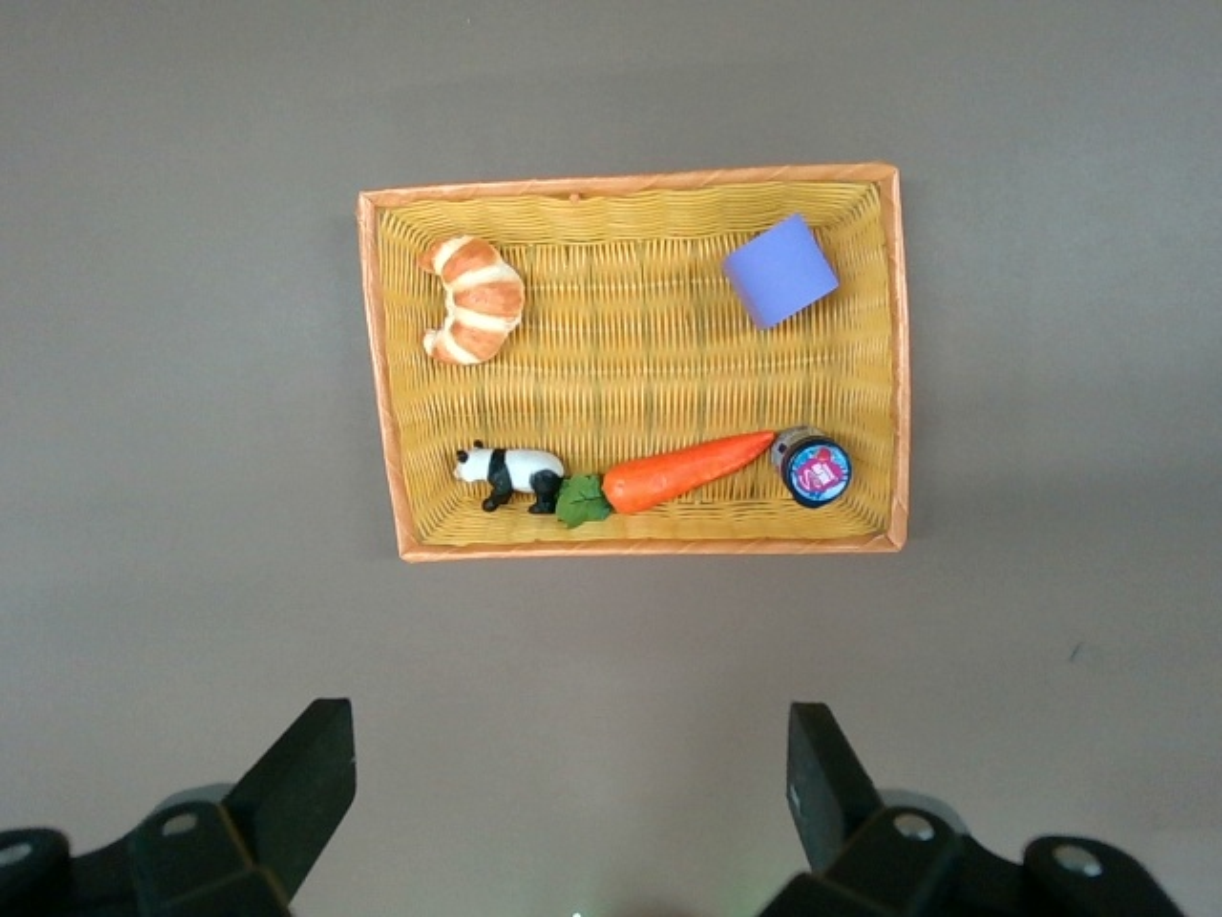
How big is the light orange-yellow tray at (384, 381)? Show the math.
Actual size ≈ 39.8 cm
Edges: (374, 374), (908, 357)
Size in the image = √((908 − 374)² + (374 − 357)²) = 534 px
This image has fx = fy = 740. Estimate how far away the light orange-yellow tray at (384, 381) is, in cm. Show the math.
Distance = focal length × actual size ÷ size in the image = 740 × 39.8 ÷ 534 = 55.2 cm
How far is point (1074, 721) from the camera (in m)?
0.639
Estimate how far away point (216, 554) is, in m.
0.664
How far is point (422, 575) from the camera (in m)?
0.655
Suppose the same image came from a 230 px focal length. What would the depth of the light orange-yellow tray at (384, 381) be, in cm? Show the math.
Distance = focal length × actual size ÷ size in the image = 230 × 39.8 ÷ 534 = 17.1 cm
